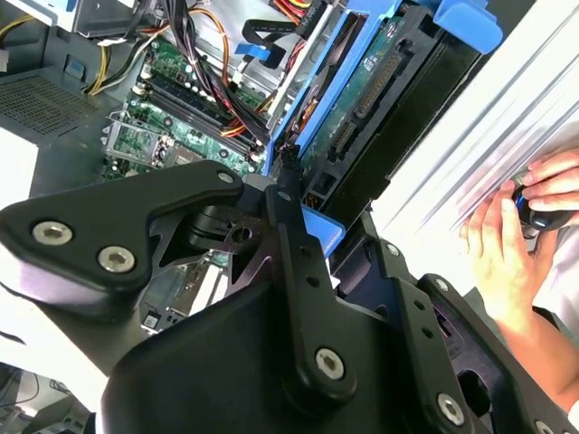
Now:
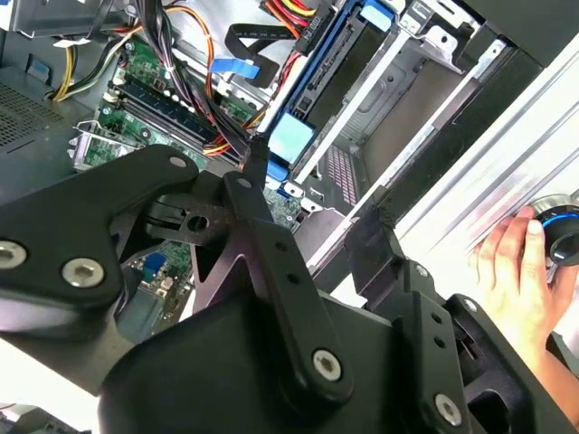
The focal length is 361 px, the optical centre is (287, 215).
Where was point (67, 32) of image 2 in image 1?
[110, 32]
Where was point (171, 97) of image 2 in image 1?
[191, 88]
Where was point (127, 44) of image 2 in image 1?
[153, 43]
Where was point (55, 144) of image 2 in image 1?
[91, 132]
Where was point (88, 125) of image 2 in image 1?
[117, 115]
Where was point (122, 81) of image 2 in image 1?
[149, 75]
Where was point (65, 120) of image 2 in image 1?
[99, 111]
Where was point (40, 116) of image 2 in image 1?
[79, 107]
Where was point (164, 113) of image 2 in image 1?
[185, 102]
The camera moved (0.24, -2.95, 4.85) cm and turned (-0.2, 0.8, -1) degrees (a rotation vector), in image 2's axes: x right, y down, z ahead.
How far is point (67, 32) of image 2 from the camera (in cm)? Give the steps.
Same point in image 1: (110, 32)
Lens distortion: small
With the camera's turn undone = (110, 32) rotated by (0.2, -0.8, 1) degrees = (107, 26)
Disparity in x = 107 - 67 = 40 px
Pixels from centre = 107 - 287 = -180 px
Depth = (focal length * move right - pixels from centre * move ahead) / disparity = (361 * 0.24 - (-180) * 4.85) / 40 = (86.64 - (-873)) / 40 = 959.64 / 40 = 24.0 cm
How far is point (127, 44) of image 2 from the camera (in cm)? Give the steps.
Same point in image 1: (153, 43)
Lens distortion: small
With the camera's turn undone = (153, 43) rotated by (0.2, -0.8, 1) degrees = (150, 38)
Disparity in x = 150 - 127 = 23 px
Pixels from centre = 150 - 287 = -137 px
Depth = (focal length * move right - pixels from centre * move ahead) / disparity = (361 * 0.24 - (-137) * 4.85) / 23 = (86.64 - (-664.45)) / 23 = 751.09 / 23 = 32.7 cm
